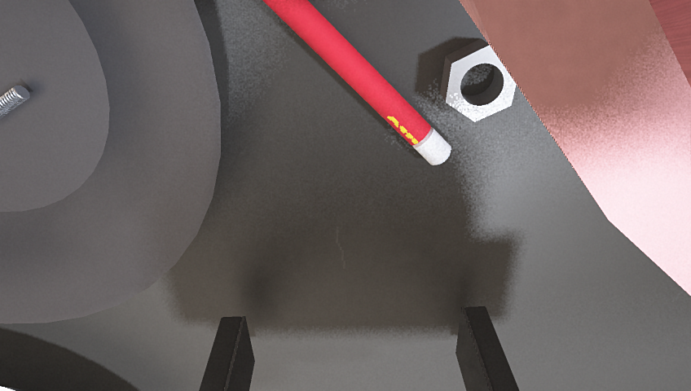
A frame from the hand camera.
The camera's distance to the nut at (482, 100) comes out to 11.0 cm.
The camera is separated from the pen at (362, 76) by 10.6 cm.
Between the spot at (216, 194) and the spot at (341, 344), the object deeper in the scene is the spot at (341, 344).
